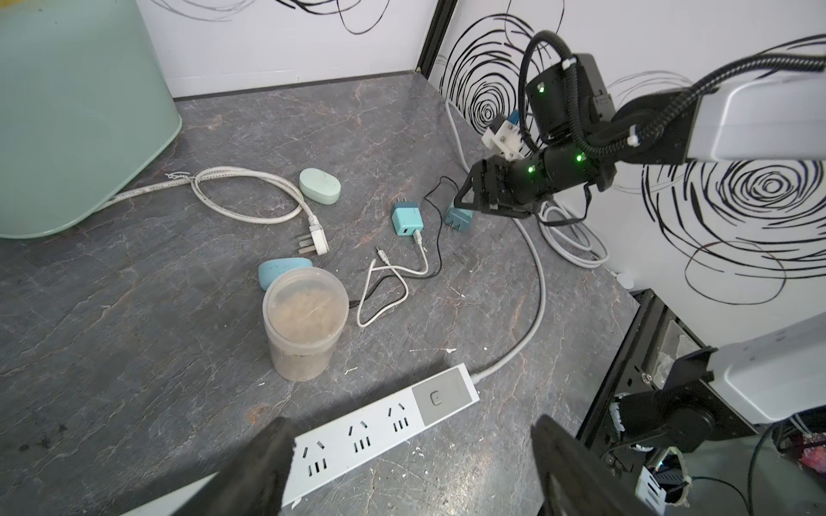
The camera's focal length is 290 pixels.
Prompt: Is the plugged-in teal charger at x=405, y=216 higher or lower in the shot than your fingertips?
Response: higher

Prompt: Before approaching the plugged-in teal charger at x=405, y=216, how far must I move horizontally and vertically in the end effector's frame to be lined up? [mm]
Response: 8 left, then 56 down

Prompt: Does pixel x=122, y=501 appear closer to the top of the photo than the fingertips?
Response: no

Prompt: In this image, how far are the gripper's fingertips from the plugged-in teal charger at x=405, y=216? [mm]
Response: 368

